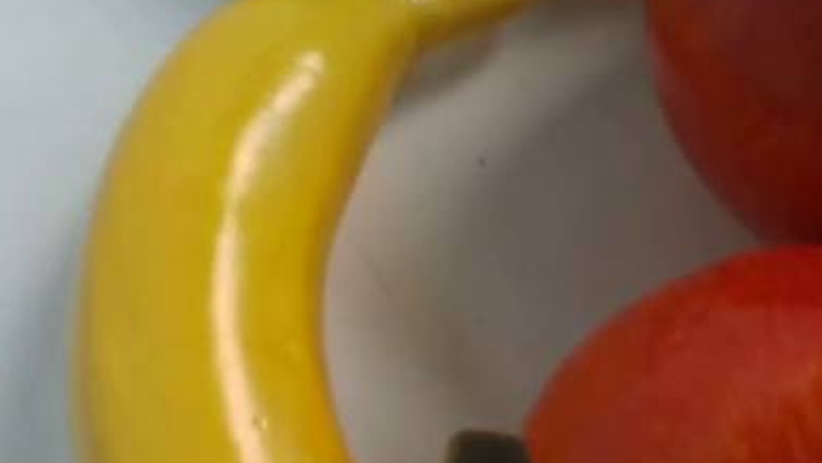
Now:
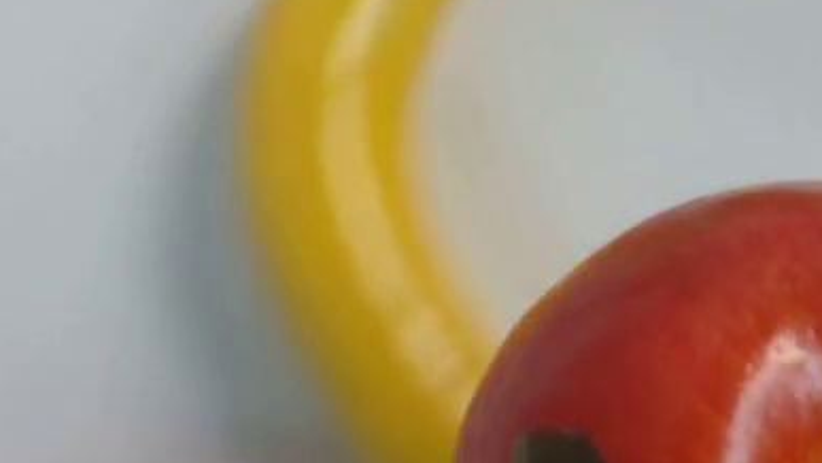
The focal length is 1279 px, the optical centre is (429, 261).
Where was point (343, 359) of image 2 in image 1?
out of view
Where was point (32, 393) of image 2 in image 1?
out of view
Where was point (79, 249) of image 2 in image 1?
out of view
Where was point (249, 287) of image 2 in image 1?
out of view
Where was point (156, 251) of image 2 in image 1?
out of view
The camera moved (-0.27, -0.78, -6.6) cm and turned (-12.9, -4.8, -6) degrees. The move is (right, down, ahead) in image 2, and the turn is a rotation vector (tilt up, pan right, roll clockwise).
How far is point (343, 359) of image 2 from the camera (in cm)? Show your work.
Same point in image 1: out of view, so can't triangulate
Estimated depth ≈ 23.3 cm
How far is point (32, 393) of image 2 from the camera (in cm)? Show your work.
Same point in image 1: out of view, so can't triangulate
Estimated depth ≈ 27.9 cm
